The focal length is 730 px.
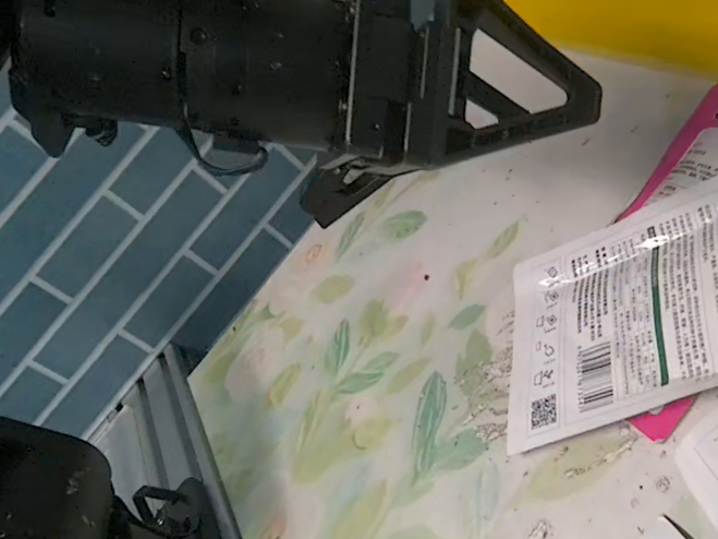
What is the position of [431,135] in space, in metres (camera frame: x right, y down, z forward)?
(0.031, -0.047, 0.285)

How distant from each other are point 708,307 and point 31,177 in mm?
552

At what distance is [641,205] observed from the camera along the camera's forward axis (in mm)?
388

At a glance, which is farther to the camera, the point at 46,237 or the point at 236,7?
the point at 46,237

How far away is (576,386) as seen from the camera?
0.352m

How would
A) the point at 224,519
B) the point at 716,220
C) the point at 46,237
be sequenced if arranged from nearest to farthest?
the point at 716,220, the point at 224,519, the point at 46,237

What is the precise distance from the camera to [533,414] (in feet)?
1.194

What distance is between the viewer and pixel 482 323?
43.3 centimetres

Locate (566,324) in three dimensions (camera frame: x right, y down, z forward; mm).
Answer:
(113, 28, 380)

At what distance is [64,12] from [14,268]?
462 mm

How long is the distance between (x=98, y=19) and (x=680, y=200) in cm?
27.6

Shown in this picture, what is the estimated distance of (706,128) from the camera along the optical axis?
38.3cm

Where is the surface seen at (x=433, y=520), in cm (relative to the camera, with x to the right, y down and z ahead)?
(4.1, 12.3, 37.6)

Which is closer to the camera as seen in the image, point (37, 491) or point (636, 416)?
point (636, 416)

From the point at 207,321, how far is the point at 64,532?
373mm

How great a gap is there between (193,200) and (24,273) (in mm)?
147

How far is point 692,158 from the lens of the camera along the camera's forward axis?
378mm

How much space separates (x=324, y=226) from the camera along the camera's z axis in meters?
0.653

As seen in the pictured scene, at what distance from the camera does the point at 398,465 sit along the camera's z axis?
42.0 centimetres

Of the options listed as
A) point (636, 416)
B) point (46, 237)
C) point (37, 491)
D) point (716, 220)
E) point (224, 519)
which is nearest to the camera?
point (636, 416)

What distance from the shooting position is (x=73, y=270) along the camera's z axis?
27.65 inches

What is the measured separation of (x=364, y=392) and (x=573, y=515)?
19.0 cm

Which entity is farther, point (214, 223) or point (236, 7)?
point (214, 223)
